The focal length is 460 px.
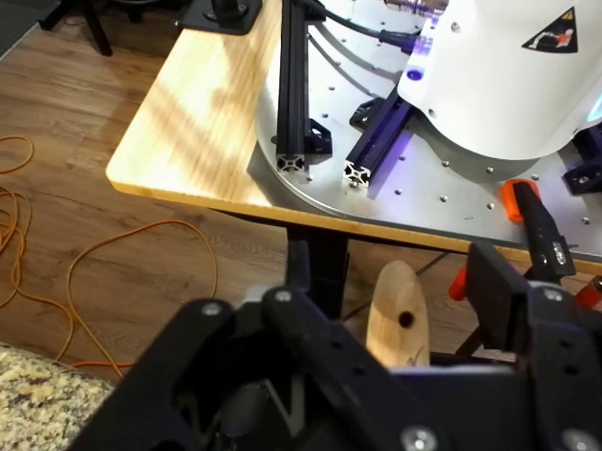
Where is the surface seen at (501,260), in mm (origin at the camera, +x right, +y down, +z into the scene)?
(63, 11, 144)

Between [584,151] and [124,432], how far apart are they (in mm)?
452

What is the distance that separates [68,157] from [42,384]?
4.662ft

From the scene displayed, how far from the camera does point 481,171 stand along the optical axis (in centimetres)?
41.5

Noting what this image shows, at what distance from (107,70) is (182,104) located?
1.588m

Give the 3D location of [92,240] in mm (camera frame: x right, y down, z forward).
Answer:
(-635, 47, 1413)

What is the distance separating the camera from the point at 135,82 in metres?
1.804

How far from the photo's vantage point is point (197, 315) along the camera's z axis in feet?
0.370

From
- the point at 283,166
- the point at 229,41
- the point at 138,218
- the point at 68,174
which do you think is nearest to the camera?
the point at 283,166

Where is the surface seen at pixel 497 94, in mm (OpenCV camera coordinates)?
(151, -101, 352)

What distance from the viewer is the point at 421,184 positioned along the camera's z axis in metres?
0.409

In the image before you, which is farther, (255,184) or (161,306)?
(161,306)

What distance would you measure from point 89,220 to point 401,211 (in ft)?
4.256

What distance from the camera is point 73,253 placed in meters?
1.392

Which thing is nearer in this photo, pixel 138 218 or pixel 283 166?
pixel 283 166

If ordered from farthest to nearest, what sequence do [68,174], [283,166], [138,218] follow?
[68,174]
[138,218]
[283,166]

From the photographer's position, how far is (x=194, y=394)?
9.4 centimetres

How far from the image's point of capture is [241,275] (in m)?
1.343

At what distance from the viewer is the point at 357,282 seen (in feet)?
4.377

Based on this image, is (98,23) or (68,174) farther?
(98,23)

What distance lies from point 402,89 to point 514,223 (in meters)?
0.157

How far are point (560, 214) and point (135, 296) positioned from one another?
1172 mm

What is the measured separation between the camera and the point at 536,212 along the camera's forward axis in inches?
14.25
